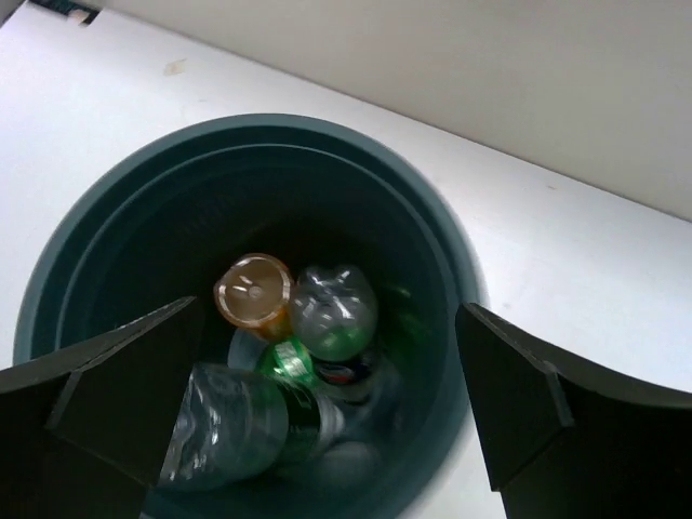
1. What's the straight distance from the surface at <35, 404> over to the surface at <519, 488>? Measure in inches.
4 inches
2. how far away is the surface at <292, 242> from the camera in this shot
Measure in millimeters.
352 millimeters
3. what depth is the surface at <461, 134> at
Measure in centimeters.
52 centimeters
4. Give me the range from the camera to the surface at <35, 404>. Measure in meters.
0.07 meters
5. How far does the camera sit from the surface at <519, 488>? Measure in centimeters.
10 centimeters
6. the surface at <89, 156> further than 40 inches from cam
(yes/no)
no
